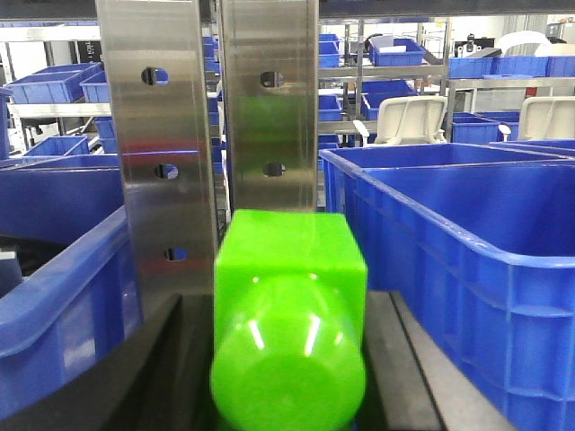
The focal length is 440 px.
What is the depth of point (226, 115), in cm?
23.9
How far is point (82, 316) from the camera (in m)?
0.25
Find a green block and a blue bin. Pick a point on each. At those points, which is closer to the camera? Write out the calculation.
Green block: at (292, 260), depth: about 9.3 cm
Blue bin: at (467, 247), depth: about 27.8 cm
Compare the depths: 9.3 < 27.8
Closer: green block
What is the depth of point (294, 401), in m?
0.08
